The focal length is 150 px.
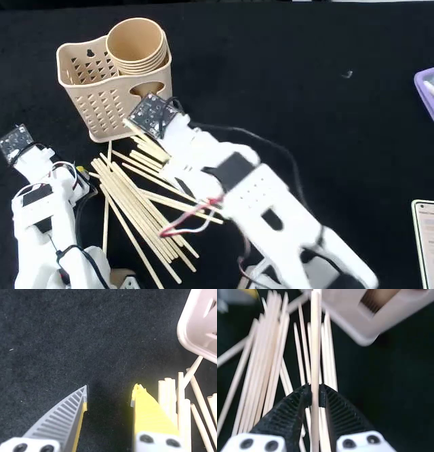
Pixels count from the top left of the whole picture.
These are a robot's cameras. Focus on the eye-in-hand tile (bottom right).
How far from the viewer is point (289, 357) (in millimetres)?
211

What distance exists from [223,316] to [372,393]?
228 millimetres

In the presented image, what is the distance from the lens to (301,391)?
0.122 meters

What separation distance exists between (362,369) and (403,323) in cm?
9.3

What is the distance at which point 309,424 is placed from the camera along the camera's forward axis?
8.19 inches

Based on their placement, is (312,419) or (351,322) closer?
(312,419)

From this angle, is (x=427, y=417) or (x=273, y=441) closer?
(x=273, y=441)

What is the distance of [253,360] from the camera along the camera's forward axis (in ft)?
0.677

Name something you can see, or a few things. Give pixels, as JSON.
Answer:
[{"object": "basket", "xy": [373, 309]}]

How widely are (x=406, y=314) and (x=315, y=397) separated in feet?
0.364

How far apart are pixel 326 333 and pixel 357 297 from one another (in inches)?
2.73

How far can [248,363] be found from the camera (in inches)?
8.11

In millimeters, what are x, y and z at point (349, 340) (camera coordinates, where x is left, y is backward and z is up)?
(-37, -220, 40)

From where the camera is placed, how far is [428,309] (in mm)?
234

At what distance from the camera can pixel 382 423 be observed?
0.713 ft

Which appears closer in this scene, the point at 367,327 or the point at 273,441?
the point at 273,441

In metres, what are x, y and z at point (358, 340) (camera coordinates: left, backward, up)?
(-0.050, -0.220, 0.040)

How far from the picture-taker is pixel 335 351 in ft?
0.715
